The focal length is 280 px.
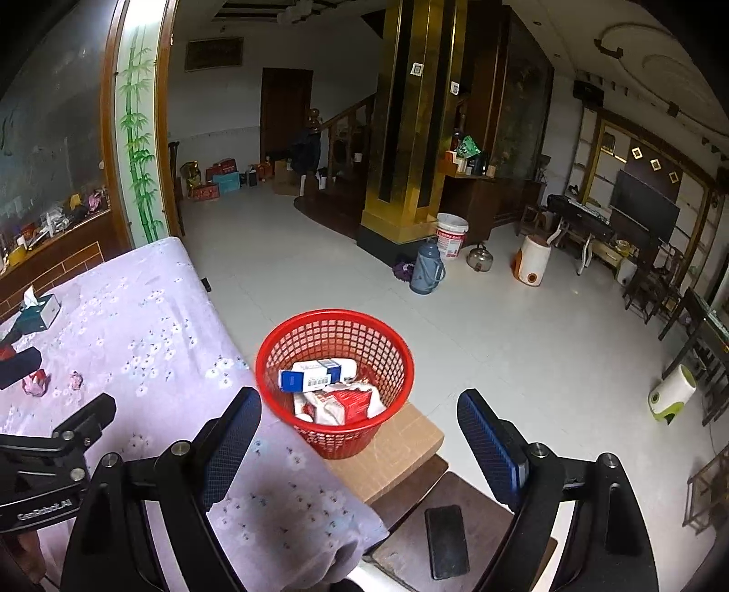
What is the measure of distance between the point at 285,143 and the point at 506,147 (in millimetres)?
3531

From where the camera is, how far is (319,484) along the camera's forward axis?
0.25 meters

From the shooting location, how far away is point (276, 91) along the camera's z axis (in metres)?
3.44

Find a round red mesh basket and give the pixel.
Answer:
(336, 382)

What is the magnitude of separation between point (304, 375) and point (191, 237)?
2.71m

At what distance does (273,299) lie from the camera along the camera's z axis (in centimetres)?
170.9

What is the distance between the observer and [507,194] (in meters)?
3.21

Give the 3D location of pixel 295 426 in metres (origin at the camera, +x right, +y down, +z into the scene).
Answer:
(-0.074, 0.132, 0.304)

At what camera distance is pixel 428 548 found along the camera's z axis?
15.10 inches

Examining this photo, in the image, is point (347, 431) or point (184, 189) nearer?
point (347, 431)

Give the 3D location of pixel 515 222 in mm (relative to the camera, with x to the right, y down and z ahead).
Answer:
(2343, -1372, 3569)

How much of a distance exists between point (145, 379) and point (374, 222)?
2.02m

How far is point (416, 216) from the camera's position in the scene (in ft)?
6.57

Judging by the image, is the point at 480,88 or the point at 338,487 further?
the point at 480,88

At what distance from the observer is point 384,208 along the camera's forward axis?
78.37 inches

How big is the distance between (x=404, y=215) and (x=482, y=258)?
823 millimetres

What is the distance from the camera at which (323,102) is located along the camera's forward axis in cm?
388.3

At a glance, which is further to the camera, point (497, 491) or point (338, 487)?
point (338, 487)
